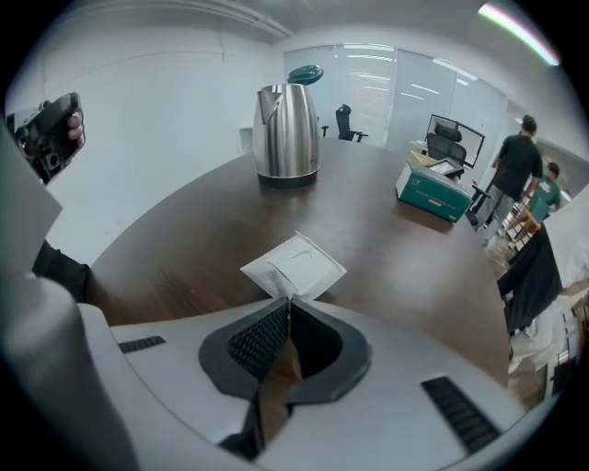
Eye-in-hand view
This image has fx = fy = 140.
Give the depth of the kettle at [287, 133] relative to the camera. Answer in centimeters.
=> 22.5
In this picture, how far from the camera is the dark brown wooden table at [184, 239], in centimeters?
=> 20.1
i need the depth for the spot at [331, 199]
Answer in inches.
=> 10.5
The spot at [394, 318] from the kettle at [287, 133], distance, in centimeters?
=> 31.8
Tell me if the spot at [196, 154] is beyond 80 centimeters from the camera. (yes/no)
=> Yes
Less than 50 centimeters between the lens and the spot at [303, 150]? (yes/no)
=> Yes
